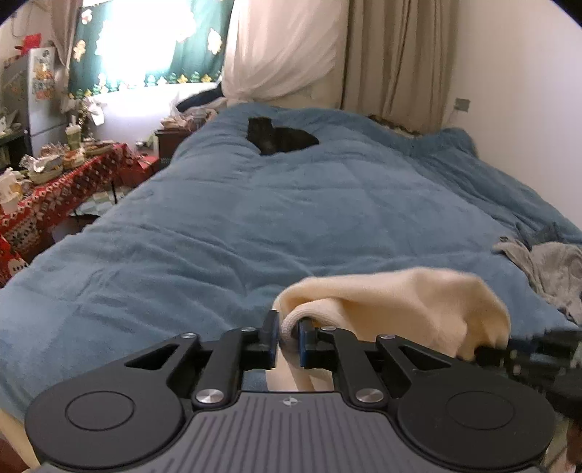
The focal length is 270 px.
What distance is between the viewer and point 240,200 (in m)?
0.566

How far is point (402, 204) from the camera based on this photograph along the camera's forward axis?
557mm

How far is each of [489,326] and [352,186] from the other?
1.736 feet

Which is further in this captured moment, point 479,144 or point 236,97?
point 236,97

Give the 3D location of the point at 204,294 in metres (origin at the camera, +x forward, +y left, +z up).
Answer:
(0.310, 0.107, -0.050)

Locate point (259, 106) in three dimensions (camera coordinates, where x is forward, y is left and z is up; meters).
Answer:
(1.422, 0.204, 0.873)

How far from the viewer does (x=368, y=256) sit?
0.417 m

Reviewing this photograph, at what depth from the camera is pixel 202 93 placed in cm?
160.7

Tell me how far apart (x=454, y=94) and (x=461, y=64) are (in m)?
0.245

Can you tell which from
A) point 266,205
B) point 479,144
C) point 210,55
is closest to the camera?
point 266,205

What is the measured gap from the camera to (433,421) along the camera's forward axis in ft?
0.151

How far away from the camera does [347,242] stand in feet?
1.458

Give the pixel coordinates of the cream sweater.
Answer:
(400, 305)

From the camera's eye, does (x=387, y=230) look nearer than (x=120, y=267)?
No

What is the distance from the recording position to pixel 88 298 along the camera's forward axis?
23.3 cm

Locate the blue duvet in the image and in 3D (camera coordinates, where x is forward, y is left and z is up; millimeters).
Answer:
(254, 218), at (496, 73, 65)

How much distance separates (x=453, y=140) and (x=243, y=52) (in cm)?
145.9

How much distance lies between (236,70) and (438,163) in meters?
1.411

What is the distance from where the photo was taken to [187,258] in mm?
358
